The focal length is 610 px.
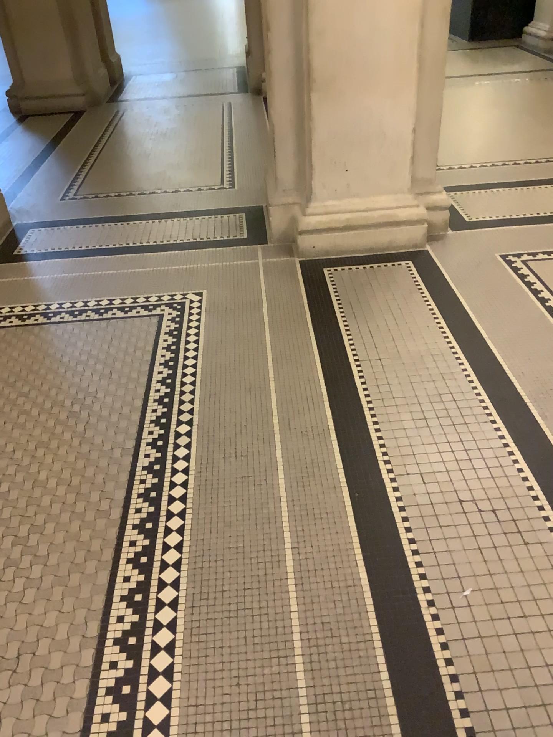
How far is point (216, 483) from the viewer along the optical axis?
2027 mm

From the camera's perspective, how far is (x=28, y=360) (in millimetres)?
2717

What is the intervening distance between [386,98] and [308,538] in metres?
2.23

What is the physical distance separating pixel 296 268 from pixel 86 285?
1.13 metres

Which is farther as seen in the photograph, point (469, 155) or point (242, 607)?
point (469, 155)

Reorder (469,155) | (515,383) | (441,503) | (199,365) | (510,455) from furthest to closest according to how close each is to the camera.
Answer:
(469,155)
(199,365)
(515,383)
(510,455)
(441,503)

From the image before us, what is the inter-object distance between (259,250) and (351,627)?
92.8 inches

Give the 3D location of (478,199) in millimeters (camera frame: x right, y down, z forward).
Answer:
(1303, -1040, 3926)

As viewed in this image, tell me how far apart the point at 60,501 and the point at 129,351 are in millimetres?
879

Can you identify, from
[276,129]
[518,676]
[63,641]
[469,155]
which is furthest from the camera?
[469,155]

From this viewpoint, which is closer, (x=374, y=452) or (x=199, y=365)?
(x=374, y=452)

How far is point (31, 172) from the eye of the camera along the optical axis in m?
4.87

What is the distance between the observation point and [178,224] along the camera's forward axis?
3887 mm

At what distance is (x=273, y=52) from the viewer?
10.2 ft

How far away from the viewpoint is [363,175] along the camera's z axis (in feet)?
10.6

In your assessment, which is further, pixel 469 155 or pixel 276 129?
pixel 469 155

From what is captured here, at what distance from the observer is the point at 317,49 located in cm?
285

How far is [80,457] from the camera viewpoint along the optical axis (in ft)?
7.09

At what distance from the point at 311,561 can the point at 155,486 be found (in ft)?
1.94

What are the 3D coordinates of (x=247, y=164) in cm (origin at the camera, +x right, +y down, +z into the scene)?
(-22, -155, 482)

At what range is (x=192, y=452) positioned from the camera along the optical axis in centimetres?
216

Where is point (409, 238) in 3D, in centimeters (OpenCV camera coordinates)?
(74, -67, 338)

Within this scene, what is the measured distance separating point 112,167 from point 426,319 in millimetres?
3184
